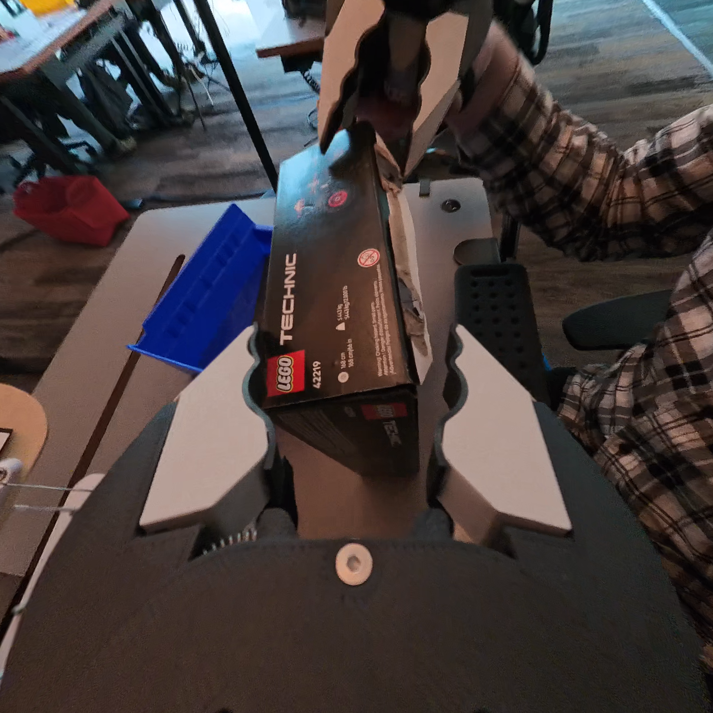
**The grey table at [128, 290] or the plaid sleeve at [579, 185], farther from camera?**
grey table

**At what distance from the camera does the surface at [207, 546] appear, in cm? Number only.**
6

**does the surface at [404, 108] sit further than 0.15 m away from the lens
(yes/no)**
Yes

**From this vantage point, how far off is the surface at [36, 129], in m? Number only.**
1.65

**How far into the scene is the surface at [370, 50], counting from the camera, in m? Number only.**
0.19

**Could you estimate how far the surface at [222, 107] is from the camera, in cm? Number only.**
254

